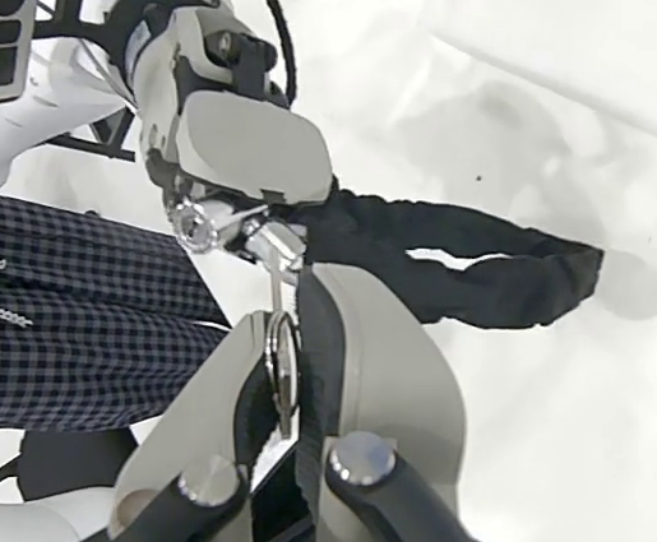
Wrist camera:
Prompt: Which is nearest the camera out of pixel <574, 387> and pixel <157, 441>?
Response: Pixel <157, 441>

Prompt: the camera and pixel <250, 286> less than 140 centimetres apart?
Response: Yes

Prompt: Of pixel <380, 311> and pixel <643, 14>, which is a longer way from the camera?
Response: Pixel <643, 14>

Prompt: Between pixel <348, 253> and pixel <528, 435>, which is further from where the shot was taken?
Response: Pixel <528, 435>

Prompt: I'm wondering how far pixel <643, 14> is from pixel <574, 387>. Round it. Spell it out.
Response: Twenty-four centimetres

